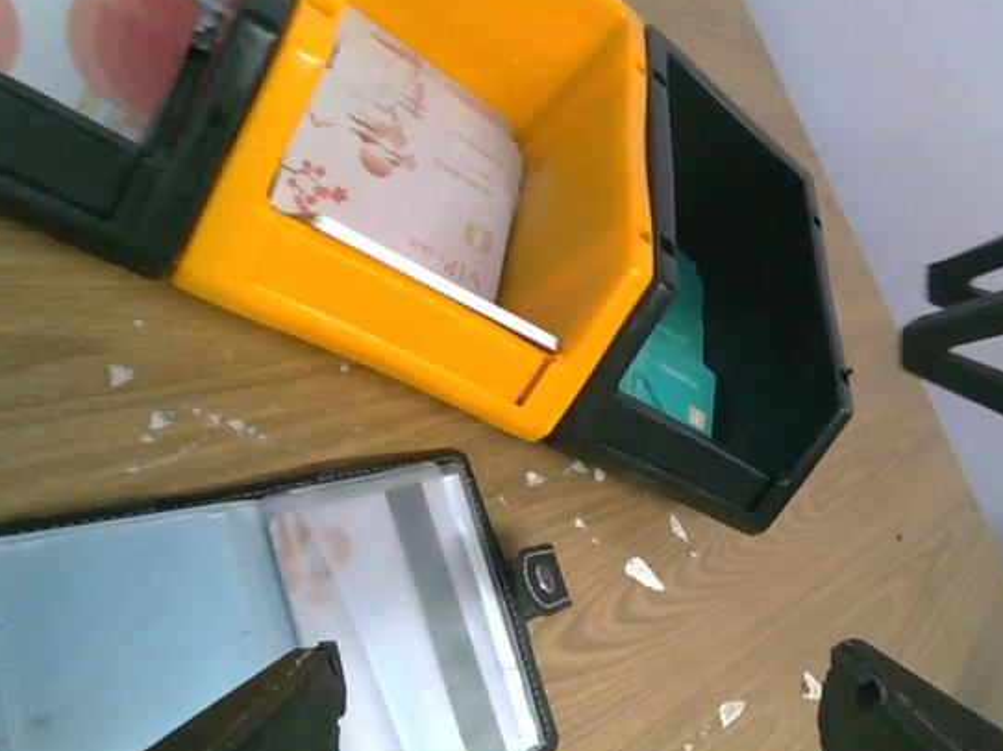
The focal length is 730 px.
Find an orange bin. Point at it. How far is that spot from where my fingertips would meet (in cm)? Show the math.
Where the fingertips would meet: pixel (580, 691), depth ≈ 9.5 cm
Orange bin: pixel (550, 49), depth ≈ 30.2 cm
Forward = object depth - fingertip depth = 30.2 - 9.5 = 20.7 cm
Right of the fingertips ≈ -1.1 cm
Down from the fingertips ≈ -19.4 cm
Total distance = √(forward² + right² + down²) = √(20.7² + (-1.1)² + (-19.4)²) = 28.4 cm
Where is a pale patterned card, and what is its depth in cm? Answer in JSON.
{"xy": [398, 156], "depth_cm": 26.4}
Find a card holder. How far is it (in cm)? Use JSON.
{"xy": [130, 616], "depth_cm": 16.1}
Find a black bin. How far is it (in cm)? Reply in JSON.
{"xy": [731, 196], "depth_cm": 36.3}
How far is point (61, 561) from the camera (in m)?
0.156
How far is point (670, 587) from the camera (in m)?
0.305
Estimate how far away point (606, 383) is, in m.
0.243
